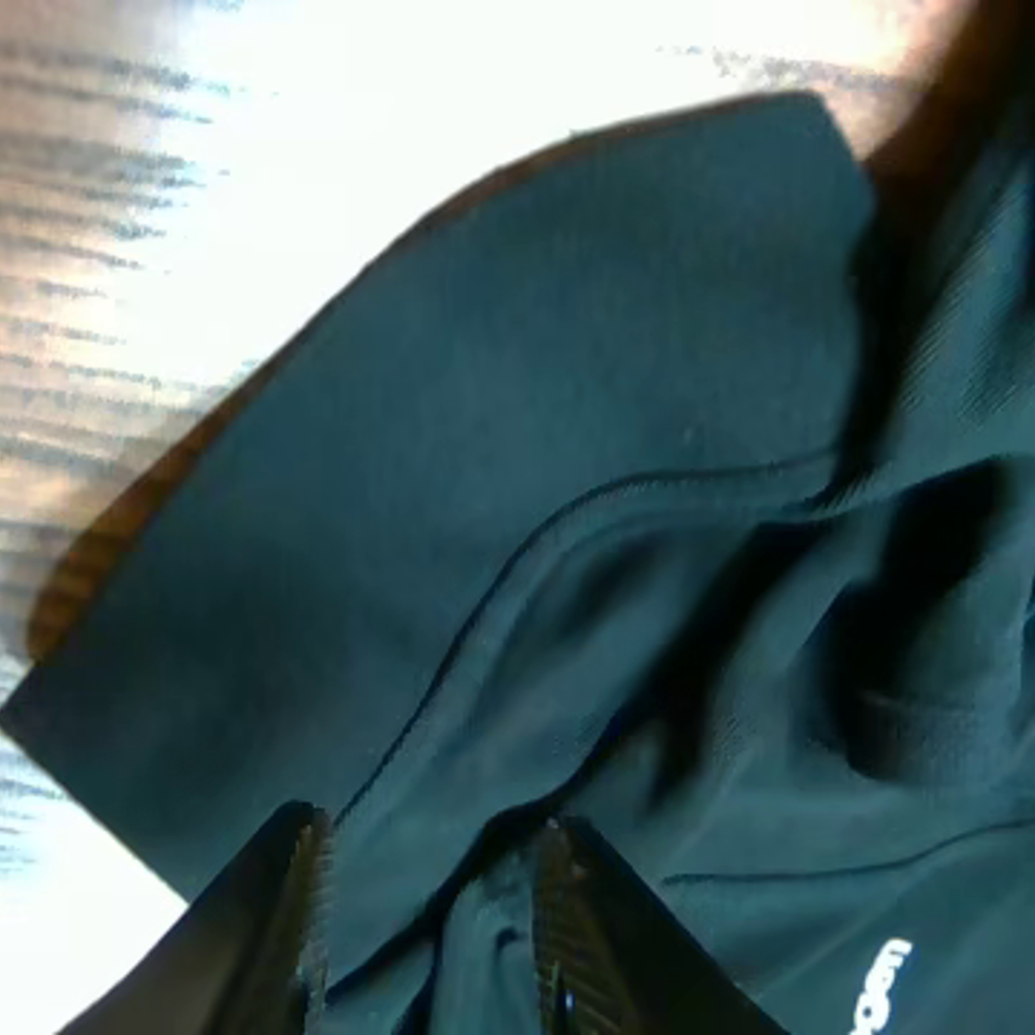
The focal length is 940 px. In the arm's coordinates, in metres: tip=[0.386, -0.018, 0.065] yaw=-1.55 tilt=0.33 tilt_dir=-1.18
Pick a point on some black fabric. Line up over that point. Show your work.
Black fabric: at (728, 521)
Where the gripper would land: (315, 606)
Offset right in the picture ≈ 0.068 m
Offset up in the picture ≈ 0.012 m
Picture right, in the arm's axes = (cos(yaw), sin(yaw)) = (cos(-1.55), sin(-1.55)) = (0.021, -1.000)
Picture up, in the arm's axes = (-sin(yaw), cos(yaw)) = (1.000, 0.021)
Move = offset right · picture right + offset up · picture up = 0.068 · (0.021, -1.000) + 0.012 · (1.000, 0.021) = (0.013, -0.068) m
Goal = tip + move = (0.386, -0.018) + (0.013, -0.068) = (0.399, -0.086) m
Distance to move = √(0.013² + (-0.068)²) = 0.069 m
Lined up before moving (within 0.02 m)? 0.069 ≥ 0.02, so no
